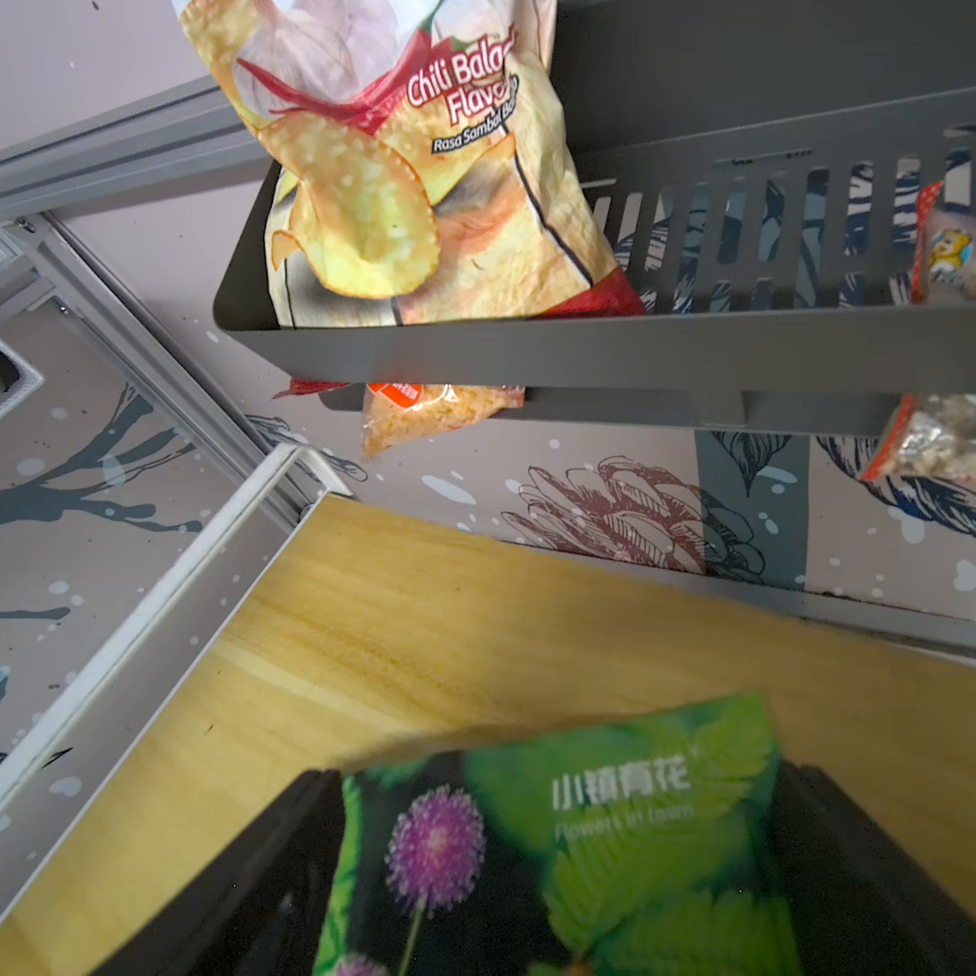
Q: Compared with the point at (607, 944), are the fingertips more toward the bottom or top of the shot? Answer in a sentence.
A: The fingertips are nearer the top of the shot than the point at (607, 944).
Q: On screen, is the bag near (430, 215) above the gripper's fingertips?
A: Yes.
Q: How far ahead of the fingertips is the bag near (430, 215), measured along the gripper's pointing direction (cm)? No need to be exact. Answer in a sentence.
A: In the gripper's forward direction, the gap from the tips to the bag near (430, 215) measures 14 centimeters.
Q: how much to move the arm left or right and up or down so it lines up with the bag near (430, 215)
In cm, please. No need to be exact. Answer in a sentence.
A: To point right at the bag near (430, 215), I need to shift 4 centimeters to the left and 8 centimeters up.
